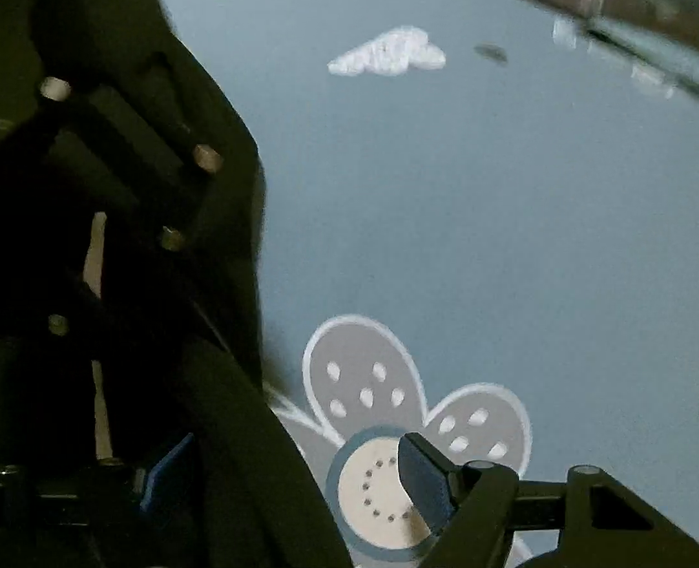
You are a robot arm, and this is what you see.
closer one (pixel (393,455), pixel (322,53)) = Pixel (393,455).
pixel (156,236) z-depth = 5.4 inches.
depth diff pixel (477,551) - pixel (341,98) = -11.5 inches.
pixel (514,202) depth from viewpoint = 11.7 inches.
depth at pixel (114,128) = 4.7 inches.
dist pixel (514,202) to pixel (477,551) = 10.5 inches.
